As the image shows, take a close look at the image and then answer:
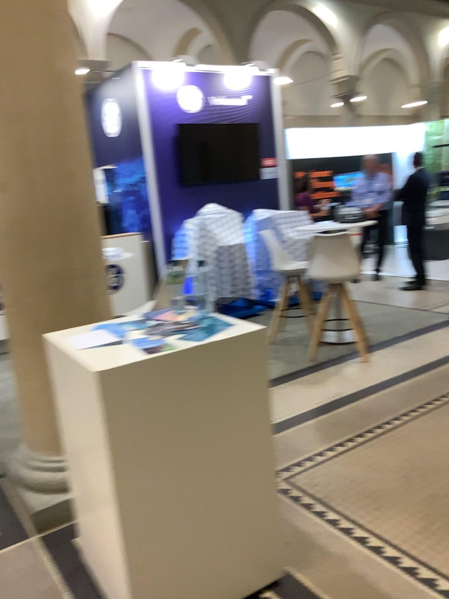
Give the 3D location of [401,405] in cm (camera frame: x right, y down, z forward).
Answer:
(114, 68, 341)

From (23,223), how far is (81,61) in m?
0.78

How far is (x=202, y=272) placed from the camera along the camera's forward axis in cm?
204

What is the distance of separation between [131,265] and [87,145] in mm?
602

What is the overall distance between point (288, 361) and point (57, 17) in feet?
9.97

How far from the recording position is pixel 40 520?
8.21 ft

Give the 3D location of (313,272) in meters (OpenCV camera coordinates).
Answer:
(0.72, -0.22, 4.30)

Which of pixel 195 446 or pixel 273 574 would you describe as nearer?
pixel 195 446

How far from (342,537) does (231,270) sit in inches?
47.8

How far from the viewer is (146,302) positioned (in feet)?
8.85

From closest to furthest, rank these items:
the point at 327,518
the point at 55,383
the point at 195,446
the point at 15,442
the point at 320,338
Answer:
the point at 195,446 → the point at 55,383 → the point at 327,518 → the point at 15,442 → the point at 320,338

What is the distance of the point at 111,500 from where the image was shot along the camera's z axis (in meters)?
1.59

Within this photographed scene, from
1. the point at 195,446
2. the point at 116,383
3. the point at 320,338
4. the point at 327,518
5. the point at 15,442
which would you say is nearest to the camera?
the point at 116,383

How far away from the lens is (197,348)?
1674 mm

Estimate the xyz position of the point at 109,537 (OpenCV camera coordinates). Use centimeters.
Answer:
(-41, 84, 188)

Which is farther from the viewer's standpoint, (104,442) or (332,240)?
(332,240)

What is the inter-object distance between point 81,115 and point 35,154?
0.90 ft

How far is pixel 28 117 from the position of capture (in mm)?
2320

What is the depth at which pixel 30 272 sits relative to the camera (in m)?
2.42

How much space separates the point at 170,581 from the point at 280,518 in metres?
0.75

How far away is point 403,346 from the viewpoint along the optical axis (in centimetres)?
455

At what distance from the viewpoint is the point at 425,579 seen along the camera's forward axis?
195 cm

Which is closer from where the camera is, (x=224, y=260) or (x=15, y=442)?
(x=224, y=260)
